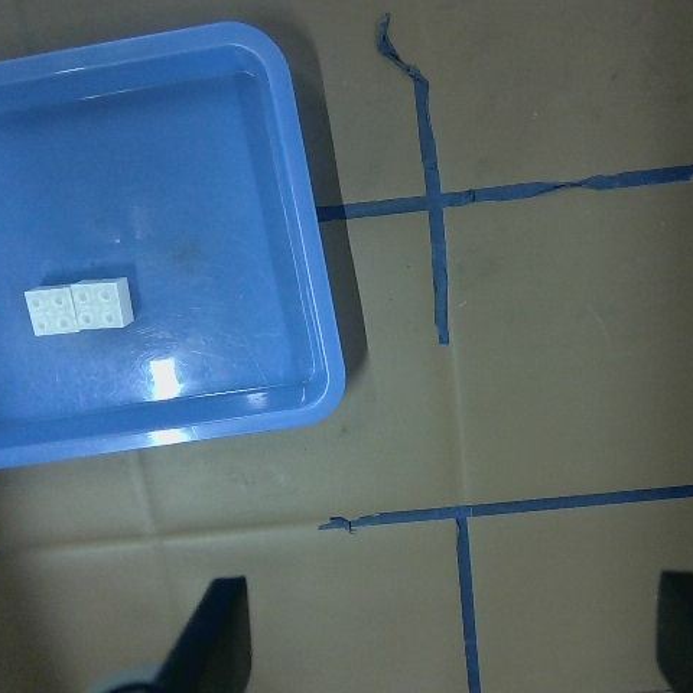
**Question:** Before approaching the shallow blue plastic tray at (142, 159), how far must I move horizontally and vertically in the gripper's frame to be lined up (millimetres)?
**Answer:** Go 187 mm to the left and 151 mm up.

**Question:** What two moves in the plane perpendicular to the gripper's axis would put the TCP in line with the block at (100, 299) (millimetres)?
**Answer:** The alignment correction needed for the block at (100, 299) in the gripper frame is 219 mm to the left and 56 mm up.

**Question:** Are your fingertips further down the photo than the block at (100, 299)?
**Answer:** Yes.

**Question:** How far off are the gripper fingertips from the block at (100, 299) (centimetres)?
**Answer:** 38.3 cm away.

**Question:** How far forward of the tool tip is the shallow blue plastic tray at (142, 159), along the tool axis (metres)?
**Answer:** Roughly 0.312 m.

